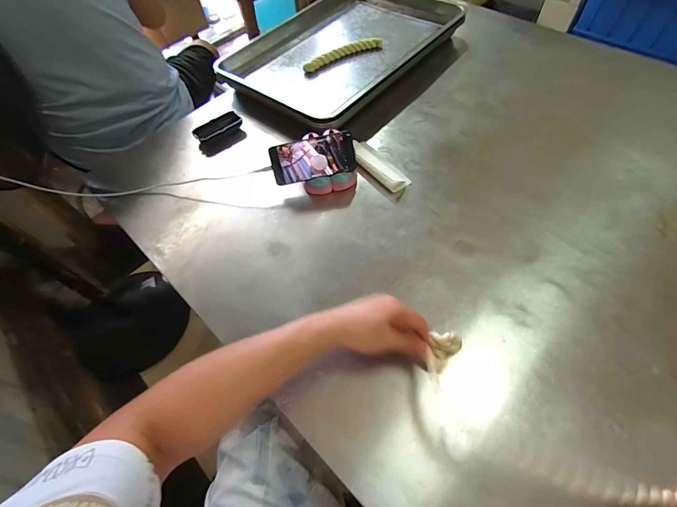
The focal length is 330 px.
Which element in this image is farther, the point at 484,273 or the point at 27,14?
the point at 27,14

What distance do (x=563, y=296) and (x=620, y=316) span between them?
3.03 inches

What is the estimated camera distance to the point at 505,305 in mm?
499

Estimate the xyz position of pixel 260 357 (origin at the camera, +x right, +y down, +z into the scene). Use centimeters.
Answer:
(-8.8, 11.8, 37.0)

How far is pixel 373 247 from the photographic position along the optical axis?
575mm

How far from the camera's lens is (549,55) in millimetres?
832

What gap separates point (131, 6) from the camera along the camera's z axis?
781 millimetres

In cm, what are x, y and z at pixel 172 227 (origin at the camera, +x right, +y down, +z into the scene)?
(-31.2, -4.9, 61.5)

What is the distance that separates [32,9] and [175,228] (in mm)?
536

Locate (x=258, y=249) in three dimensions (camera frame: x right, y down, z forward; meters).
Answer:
(-0.144, -0.006, 0.585)

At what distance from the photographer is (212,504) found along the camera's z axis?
1.565ft

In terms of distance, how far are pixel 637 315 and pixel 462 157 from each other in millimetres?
387

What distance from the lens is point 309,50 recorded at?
88.9cm

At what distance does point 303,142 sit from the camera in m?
0.605

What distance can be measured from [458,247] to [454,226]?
43 mm

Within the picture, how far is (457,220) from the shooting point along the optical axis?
58.6 centimetres

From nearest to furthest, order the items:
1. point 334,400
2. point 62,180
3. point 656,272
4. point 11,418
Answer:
point 334,400, point 656,272, point 11,418, point 62,180

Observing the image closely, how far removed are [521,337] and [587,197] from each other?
31.9 cm

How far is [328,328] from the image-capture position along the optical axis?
390 mm

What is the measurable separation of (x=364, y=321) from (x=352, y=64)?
721 millimetres

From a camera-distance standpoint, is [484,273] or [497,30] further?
[497,30]

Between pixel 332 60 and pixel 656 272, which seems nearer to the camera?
pixel 656 272

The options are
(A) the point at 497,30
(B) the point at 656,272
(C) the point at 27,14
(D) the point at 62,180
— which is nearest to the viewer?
(B) the point at 656,272
